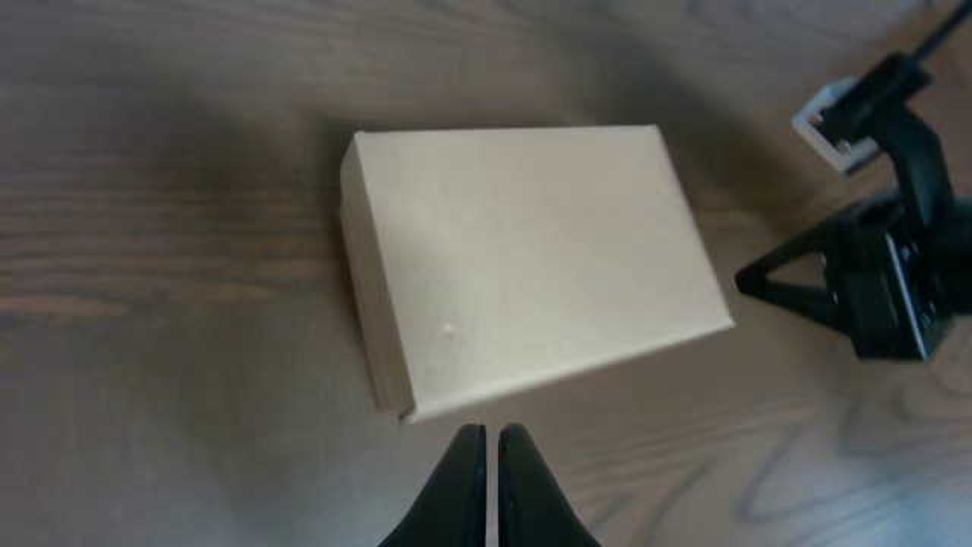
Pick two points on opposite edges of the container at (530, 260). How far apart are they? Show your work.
Physical span ≈ 13.5 cm
Opposite edges: (484, 129), (559, 378)
Apparent span = √((559 − 484)² + (378 − 129)²) = 260 px
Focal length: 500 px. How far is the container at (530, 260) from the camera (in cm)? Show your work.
Depth = focal length × physical span / apparent span = 500 × 13.5 / 260 = 26.0 cm
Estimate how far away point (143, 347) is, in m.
0.265
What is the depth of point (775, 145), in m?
0.530
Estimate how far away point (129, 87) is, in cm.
30.2
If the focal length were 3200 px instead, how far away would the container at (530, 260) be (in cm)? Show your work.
Depth = focal length × physical span / apparent span = 3200 × 13.5 / 260 = 166.2 cm
